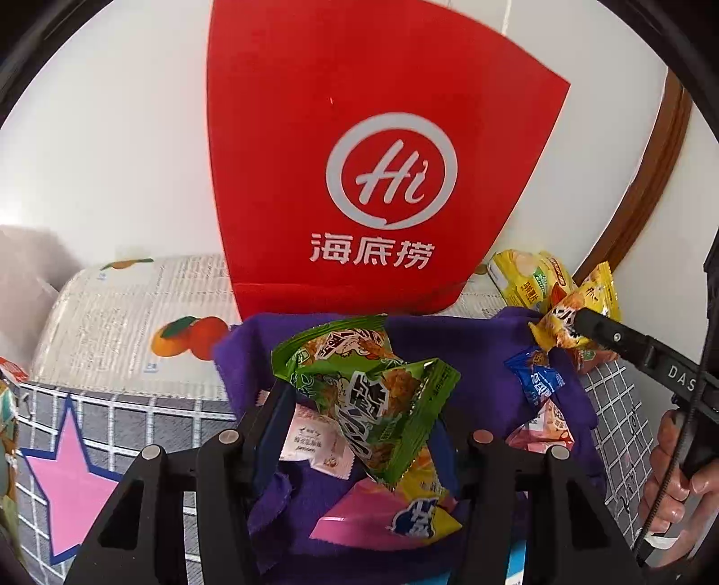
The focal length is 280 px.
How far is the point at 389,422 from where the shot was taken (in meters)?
0.09

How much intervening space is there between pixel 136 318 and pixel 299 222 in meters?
0.21

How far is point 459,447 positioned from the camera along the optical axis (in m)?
0.07

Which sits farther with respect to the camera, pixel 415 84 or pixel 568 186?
pixel 568 186

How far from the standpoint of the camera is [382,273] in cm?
22.5

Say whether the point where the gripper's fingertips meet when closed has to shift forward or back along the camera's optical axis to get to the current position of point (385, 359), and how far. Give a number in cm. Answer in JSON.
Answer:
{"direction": "back", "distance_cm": 3.3}

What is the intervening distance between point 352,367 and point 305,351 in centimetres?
2.3

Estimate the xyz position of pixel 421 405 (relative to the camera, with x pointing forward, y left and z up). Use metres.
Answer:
(0.084, -0.022, -0.030)

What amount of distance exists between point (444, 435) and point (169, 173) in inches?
12.41

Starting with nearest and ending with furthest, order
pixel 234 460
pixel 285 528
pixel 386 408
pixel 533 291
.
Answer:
pixel 234 460, pixel 386 408, pixel 285 528, pixel 533 291

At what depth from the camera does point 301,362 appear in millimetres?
102

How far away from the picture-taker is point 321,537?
0.12m

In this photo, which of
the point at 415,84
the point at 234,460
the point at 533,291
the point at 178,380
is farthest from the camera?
the point at 533,291

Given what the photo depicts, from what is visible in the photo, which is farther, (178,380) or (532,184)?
(532,184)

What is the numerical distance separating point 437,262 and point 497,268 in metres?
0.18

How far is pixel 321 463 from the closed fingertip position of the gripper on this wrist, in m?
0.08

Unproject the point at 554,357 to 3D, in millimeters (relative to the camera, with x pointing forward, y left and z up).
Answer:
(249, -227, -51)

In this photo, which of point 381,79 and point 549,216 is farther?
point 549,216

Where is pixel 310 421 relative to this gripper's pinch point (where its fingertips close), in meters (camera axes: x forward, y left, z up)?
(0.052, 0.030, -0.042)

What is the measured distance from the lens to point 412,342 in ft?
0.80

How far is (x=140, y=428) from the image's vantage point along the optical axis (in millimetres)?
157

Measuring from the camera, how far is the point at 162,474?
0.175 ft

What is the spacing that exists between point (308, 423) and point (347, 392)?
0.351 feet

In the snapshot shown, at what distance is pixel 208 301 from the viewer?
0.848ft

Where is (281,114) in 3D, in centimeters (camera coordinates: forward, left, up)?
(11.5, 3.8, 10.3)

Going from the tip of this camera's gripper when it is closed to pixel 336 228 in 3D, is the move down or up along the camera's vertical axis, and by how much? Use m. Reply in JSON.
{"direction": "up", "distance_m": 0.092}

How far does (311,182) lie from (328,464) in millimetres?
183
